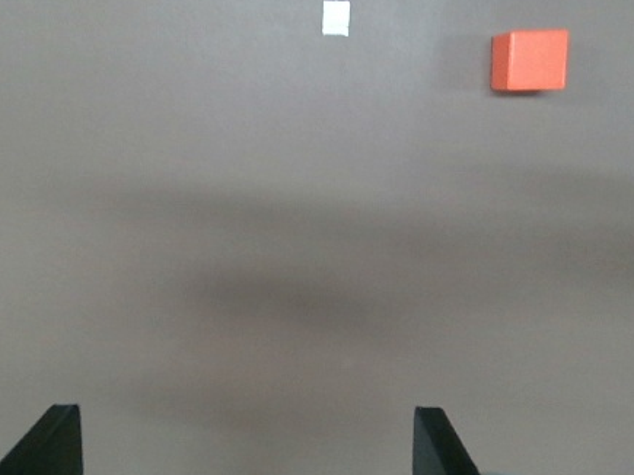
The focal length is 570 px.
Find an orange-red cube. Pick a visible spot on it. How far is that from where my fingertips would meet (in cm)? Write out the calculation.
Where the fingertips would meet: at (248, 419), depth ≈ 16.4 cm
Orange-red cube: at (531, 57), depth ≈ 47.9 cm
Ahead = object depth − fingertip depth = 47.9 − 16.4 = 31.5 cm
Right of the fingertips ≈ 22.1 cm
Down from the fingertips ≈ -18.9 cm
Distance = √(ahead² + right² + down²) = √(31.5² + 22.1² + (-18.9)²) = 42.9 cm
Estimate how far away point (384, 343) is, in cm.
58.8
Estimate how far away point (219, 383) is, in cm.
60.7
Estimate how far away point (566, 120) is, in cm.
53.3
